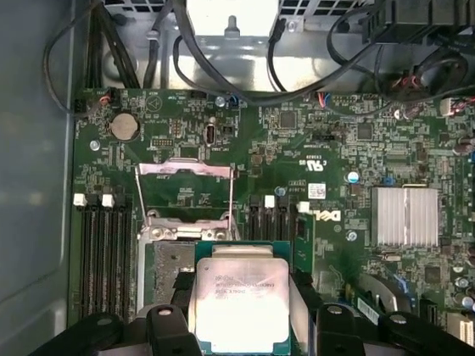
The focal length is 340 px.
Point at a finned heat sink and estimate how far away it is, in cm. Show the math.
Pixel: (405, 216)
Opposite edges: (372, 217), (438, 217)
Size in pixels = 438 − 372 = 66 px
Actual size ≈ 4.6 cm
Depth = focal length × actual size / size in pixels = 340 × 4.6 / 66 = 23.7 cm
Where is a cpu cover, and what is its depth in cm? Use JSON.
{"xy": [185, 169], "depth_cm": 25.3}
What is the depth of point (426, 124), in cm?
25.2
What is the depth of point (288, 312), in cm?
15.3
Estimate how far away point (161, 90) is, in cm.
25.7
